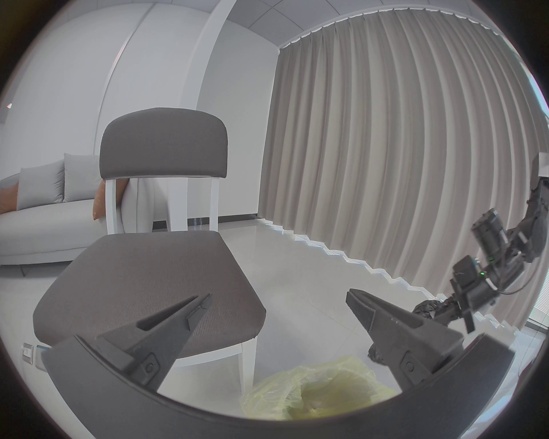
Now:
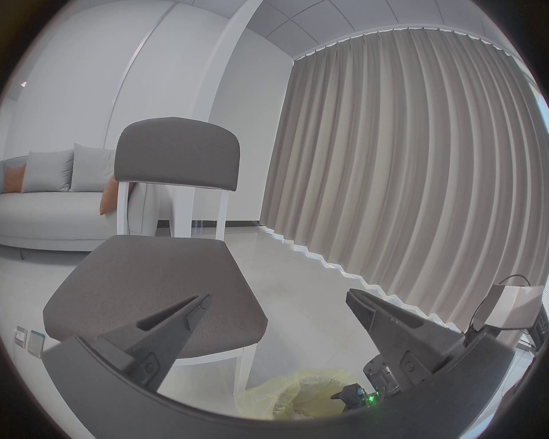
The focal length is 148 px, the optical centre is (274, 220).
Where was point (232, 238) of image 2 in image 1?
[231, 232]
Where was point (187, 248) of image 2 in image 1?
[178, 241]
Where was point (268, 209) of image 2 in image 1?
[265, 200]
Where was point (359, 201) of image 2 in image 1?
[357, 184]
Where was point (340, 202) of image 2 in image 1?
[338, 186]
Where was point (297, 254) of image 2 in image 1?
[298, 243]
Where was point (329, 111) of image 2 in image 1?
[319, 96]
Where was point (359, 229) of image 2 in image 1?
[360, 212]
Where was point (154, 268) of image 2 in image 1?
[142, 264]
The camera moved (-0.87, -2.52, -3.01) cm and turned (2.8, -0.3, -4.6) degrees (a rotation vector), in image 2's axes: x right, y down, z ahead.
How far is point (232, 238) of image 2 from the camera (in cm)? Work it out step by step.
Match in image 1: (231, 232)
Lens distortion: small
Without the rotation = (231, 232) rotated by (-2.8, 0.3, 4.6) degrees = (231, 236)
Disparity in y = 236 - 238 = -2 px, too small to triangulate
Estimated depth ~ 164.4 cm
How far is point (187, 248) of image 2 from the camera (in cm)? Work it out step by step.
Match in image 1: (178, 241)
Lens distortion: too large to triangulate
Estimated depth ~ 36.1 cm
